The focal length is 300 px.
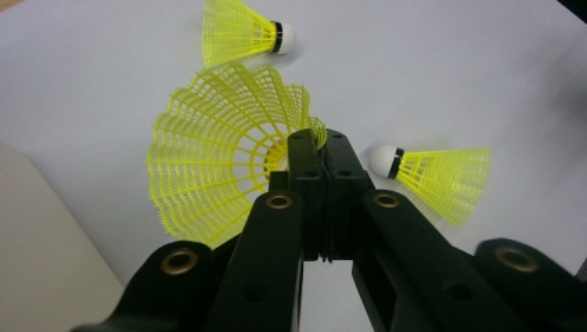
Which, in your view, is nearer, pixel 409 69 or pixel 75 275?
pixel 75 275

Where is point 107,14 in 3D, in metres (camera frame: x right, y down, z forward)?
(-0.169, -0.138, 0.270)

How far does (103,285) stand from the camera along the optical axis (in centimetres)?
20.7

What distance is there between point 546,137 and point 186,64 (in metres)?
0.353

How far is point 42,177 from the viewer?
22.4 cm

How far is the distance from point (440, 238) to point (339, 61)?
0.831 feet

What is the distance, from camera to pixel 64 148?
0.762 feet

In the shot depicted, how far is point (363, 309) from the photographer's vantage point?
228 mm

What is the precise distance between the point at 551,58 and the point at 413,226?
38.4 cm

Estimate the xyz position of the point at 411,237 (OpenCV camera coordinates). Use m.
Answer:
(0.026, 0.015, 0.065)

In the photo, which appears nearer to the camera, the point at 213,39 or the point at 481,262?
the point at 481,262

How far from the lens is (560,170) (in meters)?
0.287

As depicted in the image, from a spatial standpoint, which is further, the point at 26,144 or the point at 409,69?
the point at 409,69

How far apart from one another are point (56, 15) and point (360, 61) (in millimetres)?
278

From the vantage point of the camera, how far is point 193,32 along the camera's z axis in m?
0.276

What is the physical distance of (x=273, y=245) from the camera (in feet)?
0.209

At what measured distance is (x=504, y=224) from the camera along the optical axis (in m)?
0.264
